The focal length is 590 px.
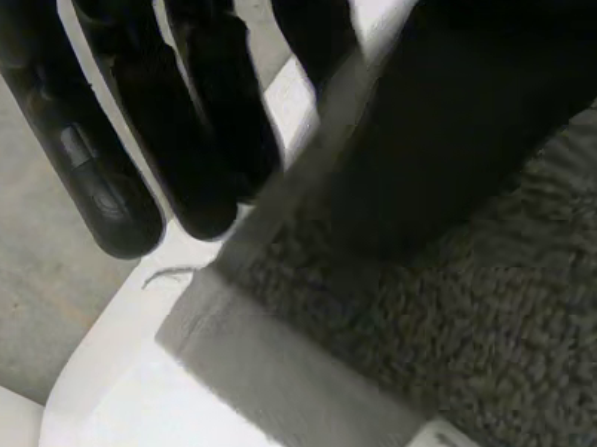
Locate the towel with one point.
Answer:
(579, 331)

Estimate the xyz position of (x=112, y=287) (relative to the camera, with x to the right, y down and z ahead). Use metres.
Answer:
(-0.172, 0.059, 0.532)

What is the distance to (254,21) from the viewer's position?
51.6 cm

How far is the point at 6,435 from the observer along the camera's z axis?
1.474 feet

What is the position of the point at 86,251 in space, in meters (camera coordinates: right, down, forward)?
(-0.190, 0.026, 0.518)

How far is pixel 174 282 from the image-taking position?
42.1 centimetres

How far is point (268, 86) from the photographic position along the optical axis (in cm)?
53.2

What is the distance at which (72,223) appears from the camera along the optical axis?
50.8cm

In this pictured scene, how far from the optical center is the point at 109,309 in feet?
1.711

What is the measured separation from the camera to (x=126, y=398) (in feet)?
1.179

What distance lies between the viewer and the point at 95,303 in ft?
1.744

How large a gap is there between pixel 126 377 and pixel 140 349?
21mm
